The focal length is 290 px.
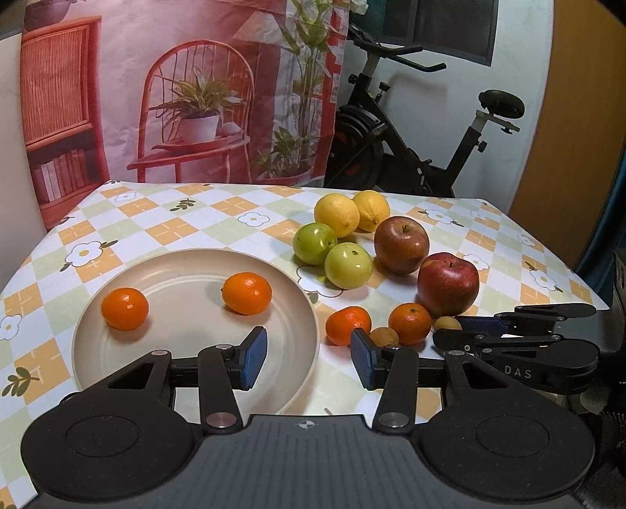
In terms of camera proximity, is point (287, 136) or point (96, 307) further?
point (287, 136)

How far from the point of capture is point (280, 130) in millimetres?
1080

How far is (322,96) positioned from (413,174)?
1.792 feet

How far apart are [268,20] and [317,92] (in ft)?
1.400

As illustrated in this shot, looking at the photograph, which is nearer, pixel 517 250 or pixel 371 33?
pixel 517 250

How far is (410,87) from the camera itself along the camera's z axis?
52.43 inches

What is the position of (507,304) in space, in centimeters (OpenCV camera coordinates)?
(25.0, 5.1, 30.6)

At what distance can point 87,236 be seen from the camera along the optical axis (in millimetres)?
325

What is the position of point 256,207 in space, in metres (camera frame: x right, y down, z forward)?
(-0.078, -0.086, 0.436)

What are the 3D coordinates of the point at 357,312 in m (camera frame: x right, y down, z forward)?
(0.039, 0.038, 0.230)

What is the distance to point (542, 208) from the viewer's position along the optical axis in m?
0.705

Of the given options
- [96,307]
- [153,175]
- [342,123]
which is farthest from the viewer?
[342,123]

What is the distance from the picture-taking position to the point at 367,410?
192 millimetres

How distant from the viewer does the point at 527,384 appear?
0.133 metres

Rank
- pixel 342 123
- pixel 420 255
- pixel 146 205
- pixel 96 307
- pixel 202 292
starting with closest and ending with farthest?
pixel 96 307 < pixel 202 292 < pixel 420 255 < pixel 146 205 < pixel 342 123

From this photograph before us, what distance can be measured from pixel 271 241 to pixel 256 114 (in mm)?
793

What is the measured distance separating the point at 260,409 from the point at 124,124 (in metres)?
0.777

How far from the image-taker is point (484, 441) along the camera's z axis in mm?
46

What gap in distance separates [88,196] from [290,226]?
0.397 meters

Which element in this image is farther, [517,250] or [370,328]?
[517,250]

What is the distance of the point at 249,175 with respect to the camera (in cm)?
107.3

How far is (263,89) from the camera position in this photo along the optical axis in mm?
912

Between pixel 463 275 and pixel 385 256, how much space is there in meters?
0.093
